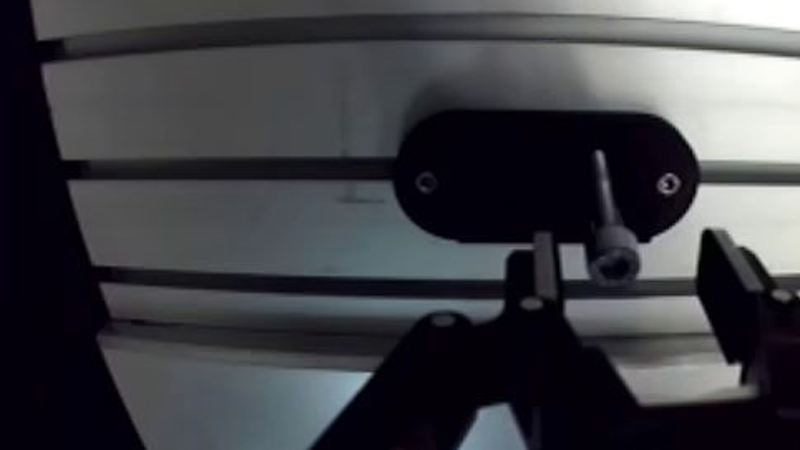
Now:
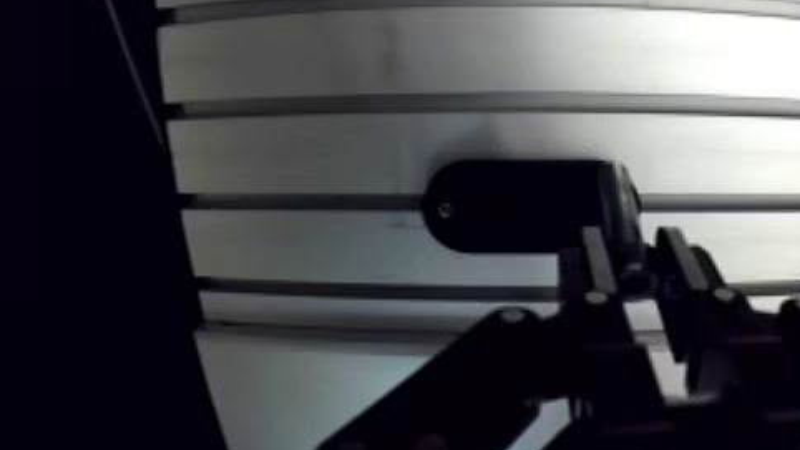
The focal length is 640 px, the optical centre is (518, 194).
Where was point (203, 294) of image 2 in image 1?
[105, 288]
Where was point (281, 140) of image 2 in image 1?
[188, 84]
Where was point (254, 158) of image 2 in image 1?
[155, 110]
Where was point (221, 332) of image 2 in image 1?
[132, 338]
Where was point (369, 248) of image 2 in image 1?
[311, 229]
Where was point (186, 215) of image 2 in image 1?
[75, 187]
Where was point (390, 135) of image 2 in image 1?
[336, 74]
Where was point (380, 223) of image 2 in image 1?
[325, 196]
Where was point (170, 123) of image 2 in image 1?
[45, 67]
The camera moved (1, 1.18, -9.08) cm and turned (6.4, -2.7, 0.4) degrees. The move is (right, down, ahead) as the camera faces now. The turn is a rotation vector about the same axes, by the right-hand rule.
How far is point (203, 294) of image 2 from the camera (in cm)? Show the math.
In image 1: (105, 288)
Lens distortion: too large to triangulate
Estimated depth ≈ 33.3 cm
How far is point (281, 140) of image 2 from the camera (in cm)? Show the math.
In image 1: (188, 84)
Lens distortion: too large to triangulate
Estimated depth ≈ 30.3 cm
